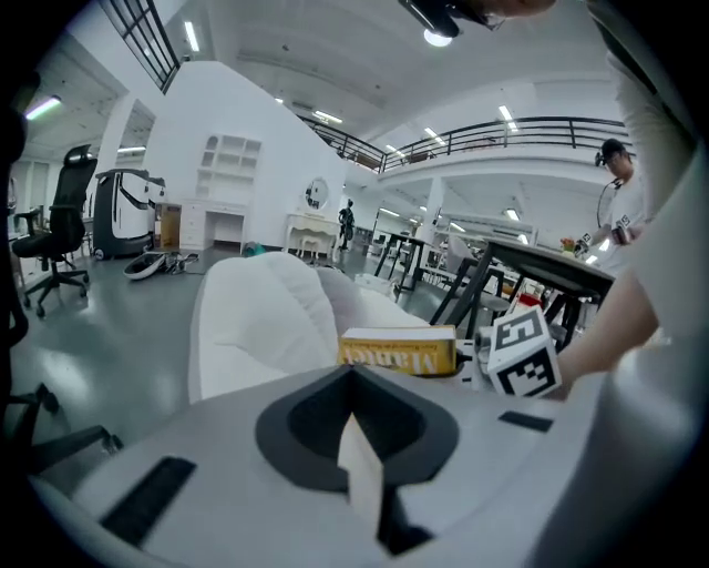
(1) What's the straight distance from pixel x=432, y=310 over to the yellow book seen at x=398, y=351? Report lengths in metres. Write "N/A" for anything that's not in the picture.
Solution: approx 1.98 m
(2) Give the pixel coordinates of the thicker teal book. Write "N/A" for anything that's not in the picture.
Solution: N/A
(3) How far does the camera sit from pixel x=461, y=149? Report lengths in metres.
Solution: That's 2.67 m.
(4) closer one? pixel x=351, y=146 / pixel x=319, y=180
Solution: Pixel x=319, y=180, I think.
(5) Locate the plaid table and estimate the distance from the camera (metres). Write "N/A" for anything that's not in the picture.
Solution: N/A
